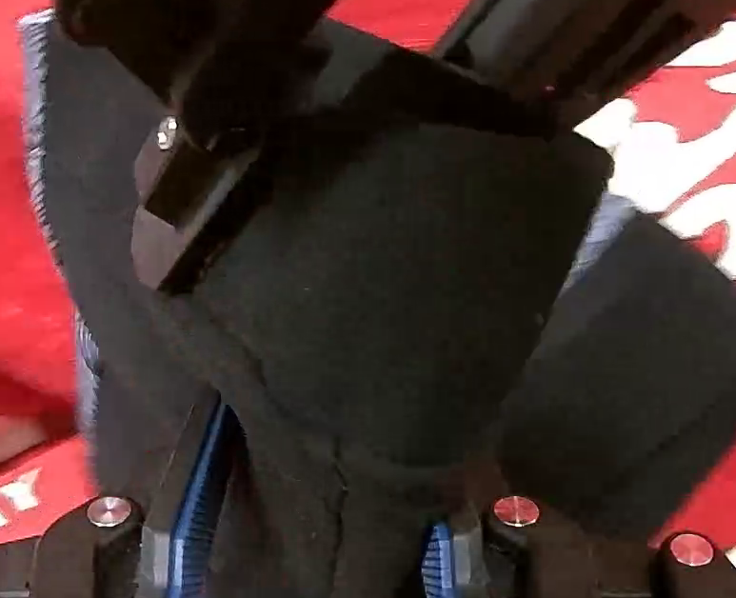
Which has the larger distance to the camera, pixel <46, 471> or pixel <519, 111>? Pixel <46, 471>
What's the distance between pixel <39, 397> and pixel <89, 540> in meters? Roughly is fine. About 0.27 m
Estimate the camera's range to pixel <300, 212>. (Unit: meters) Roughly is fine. About 0.08 m
